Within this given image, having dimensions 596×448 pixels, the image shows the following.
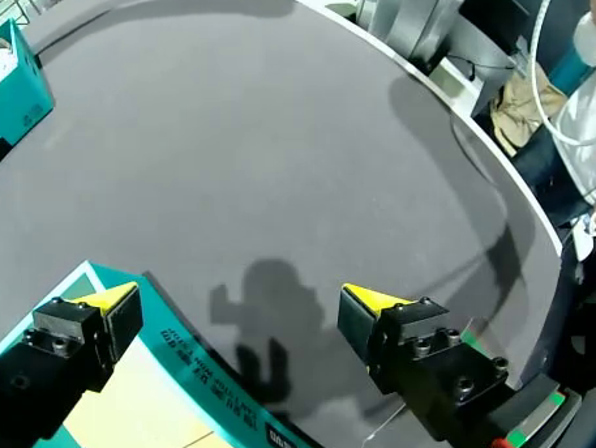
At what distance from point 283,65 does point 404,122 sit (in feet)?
0.80

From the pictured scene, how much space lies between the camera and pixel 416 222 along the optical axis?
39.6 centimetres

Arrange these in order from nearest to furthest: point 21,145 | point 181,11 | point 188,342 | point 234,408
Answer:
point 234,408 < point 188,342 < point 21,145 < point 181,11

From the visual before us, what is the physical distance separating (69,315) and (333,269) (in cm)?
32.3

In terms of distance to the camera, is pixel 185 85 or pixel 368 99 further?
pixel 368 99

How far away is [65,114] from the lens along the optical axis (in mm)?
347

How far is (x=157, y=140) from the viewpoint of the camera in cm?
36.5

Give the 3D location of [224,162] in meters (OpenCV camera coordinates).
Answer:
(-0.103, -0.086, 0.373)

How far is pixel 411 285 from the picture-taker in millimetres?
370

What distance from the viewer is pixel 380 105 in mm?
448

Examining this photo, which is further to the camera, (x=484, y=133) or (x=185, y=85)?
(x=484, y=133)

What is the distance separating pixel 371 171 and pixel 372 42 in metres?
0.34

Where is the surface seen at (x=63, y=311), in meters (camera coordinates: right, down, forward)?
(-0.067, 0.029, 0.057)

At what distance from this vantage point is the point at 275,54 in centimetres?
44.8

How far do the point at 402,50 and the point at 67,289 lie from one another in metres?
1.02

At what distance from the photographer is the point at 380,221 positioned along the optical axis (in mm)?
387

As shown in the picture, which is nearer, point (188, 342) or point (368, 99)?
point (188, 342)

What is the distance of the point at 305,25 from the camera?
0.49 m

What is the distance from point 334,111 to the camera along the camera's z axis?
0.43 meters

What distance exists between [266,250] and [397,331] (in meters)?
0.28

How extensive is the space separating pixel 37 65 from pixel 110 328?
2.491ft

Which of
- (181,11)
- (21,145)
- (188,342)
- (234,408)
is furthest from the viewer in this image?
(181,11)

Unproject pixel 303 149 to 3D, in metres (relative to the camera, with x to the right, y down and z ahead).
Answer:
(0.009, -0.109, 0.397)
